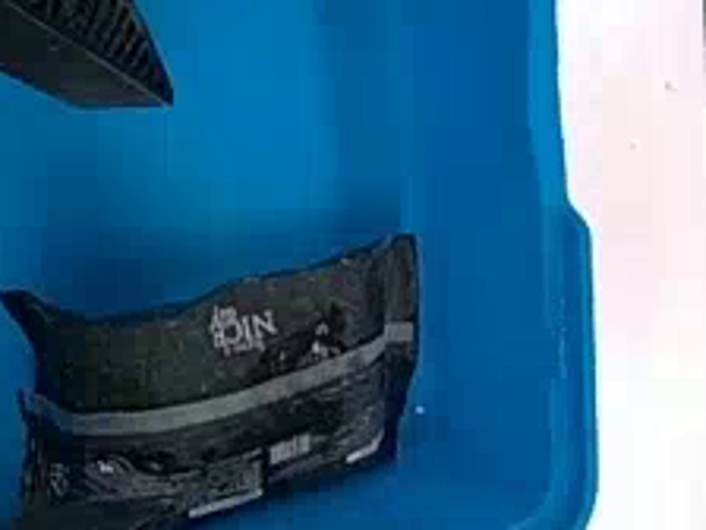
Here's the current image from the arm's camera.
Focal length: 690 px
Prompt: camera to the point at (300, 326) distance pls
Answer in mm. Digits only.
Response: 235

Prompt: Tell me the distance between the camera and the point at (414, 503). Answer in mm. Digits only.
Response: 252

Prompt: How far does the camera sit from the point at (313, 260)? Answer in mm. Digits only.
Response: 280

